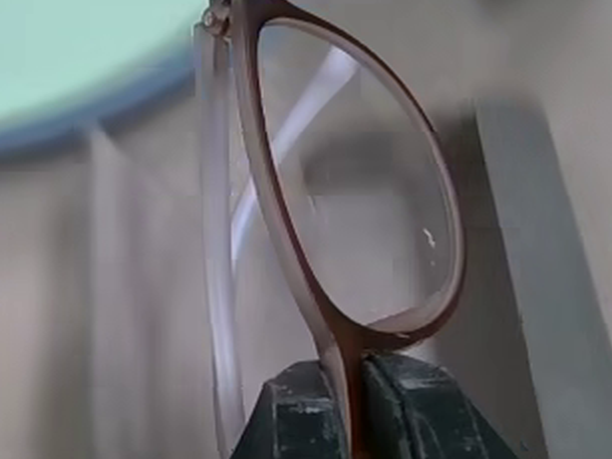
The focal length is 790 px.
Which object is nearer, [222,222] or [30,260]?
[222,222]

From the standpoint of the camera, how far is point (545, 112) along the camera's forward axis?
8.25 inches

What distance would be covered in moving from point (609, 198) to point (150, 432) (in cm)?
12.4

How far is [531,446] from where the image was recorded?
16.1cm

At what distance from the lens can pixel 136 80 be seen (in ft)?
0.718

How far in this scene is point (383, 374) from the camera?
90 millimetres

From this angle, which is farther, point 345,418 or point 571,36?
point 571,36

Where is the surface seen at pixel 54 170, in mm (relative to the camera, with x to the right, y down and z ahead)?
(-72, -17, 224)

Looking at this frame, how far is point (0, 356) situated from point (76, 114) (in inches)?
2.78

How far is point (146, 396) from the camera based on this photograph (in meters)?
0.184

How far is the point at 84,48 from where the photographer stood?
236 mm

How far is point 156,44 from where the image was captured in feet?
0.727

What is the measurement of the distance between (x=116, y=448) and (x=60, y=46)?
4.92 inches

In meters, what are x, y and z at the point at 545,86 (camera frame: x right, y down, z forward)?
(0.062, -0.037, 0.213)

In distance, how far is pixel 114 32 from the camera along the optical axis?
23.8 centimetres

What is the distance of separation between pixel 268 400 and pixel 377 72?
9.3 centimetres

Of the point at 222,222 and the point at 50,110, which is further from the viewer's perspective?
the point at 50,110
